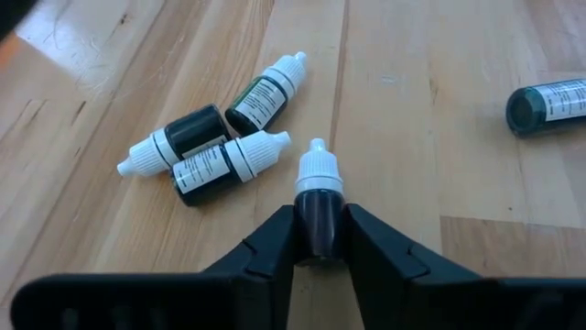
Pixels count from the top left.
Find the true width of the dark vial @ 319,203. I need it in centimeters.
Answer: 1.6 cm
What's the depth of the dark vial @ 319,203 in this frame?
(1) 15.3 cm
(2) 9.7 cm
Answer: (2) 9.7 cm
